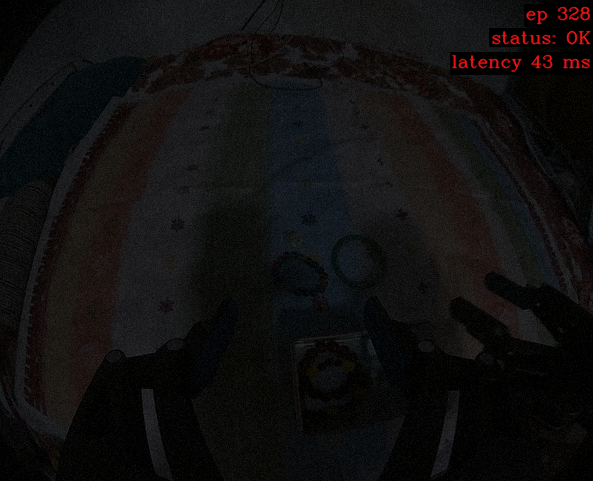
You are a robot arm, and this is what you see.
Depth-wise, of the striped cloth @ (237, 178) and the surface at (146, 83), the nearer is the striped cloth @ (237, 178).
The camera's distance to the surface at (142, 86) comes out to 18.6 inches.
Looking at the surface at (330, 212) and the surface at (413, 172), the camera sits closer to the surface at (330, 212).
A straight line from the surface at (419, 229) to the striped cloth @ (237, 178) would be 11.5 inches long.
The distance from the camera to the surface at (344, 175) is 13.9 inches.
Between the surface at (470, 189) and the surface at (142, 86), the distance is 38.4 inches.
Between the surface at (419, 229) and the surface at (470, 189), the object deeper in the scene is the surface at (470, 189).
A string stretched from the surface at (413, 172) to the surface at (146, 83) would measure 32.4 inches.
